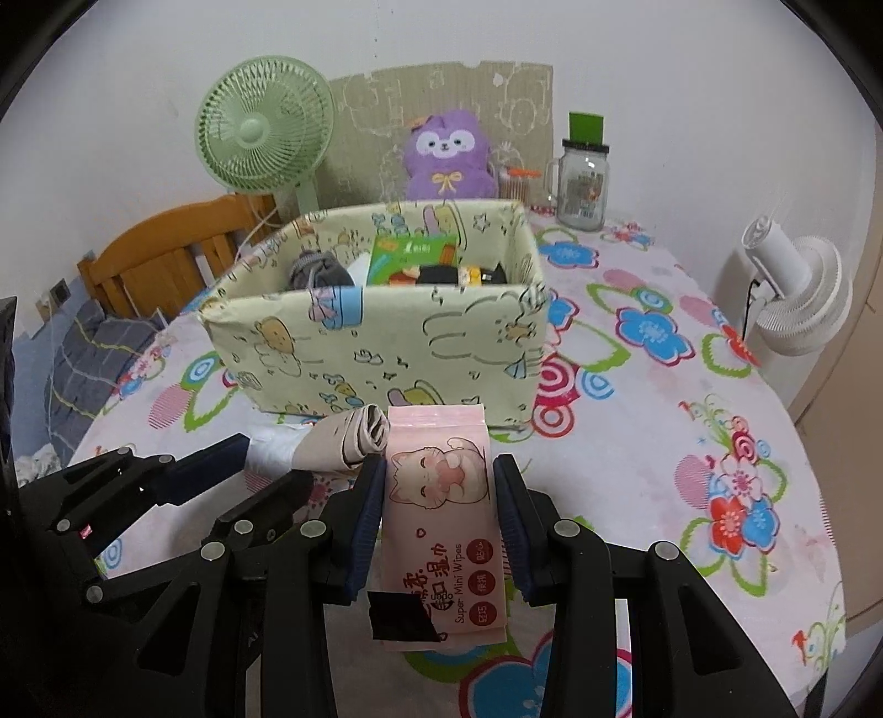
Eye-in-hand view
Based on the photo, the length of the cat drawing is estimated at 3.3 centimeters.
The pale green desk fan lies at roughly 31.8 centimeters from the camera.
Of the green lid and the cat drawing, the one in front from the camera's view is the cat drawing.
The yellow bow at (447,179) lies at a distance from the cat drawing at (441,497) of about 46.7 centimeters.
